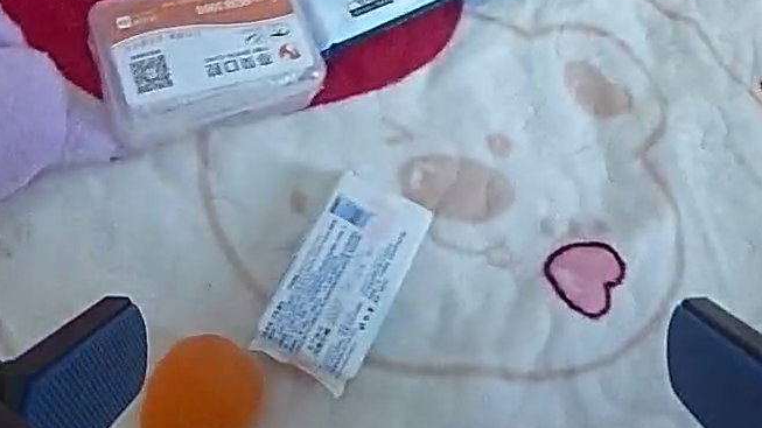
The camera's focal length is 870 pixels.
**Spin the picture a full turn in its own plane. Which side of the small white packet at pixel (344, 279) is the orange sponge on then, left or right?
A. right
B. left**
B

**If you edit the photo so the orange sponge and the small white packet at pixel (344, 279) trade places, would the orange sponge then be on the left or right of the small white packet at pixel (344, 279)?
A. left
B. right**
B

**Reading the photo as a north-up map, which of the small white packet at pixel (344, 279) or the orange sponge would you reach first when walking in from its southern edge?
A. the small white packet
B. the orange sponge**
B

